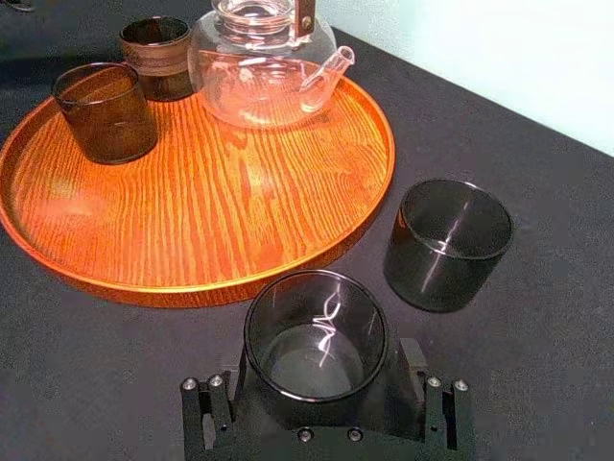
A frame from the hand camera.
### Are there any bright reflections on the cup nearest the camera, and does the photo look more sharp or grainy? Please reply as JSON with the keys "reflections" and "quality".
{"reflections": true, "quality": "grainy"}

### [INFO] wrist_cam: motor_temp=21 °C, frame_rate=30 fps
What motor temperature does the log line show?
The log line shows a motor temperature of 21 °C.

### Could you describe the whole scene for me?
A round tray with visible wood grain sits on a dark surface, holding a see-through teapot and two cups. Two more dark cups are off the tray, one of them right by the black gripper at the bottom of the photo. A pale wall-like area fills the upper right corner.

### Find the distance between the spot at column 80, row 214 and the camera. (in cm)
28.2 cm.

### How much farther off is the spot at column 207, row 114 than the spot at column 330, row 235? (in cm)
10.0 cm.

### Depth of the tray @ column 222, row 212 from the viewer? (in cm)
28.8 cm.

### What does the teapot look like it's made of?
Clear glass

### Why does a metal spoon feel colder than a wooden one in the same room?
Metal conducts heat away from your hand faster than wood does, so it feels colder even at the same temperature.

### Determine whether the spot at column 231, row 47 or the spot at column 57, row 38 is closer to the camera.
The spot at column 231, row 47.

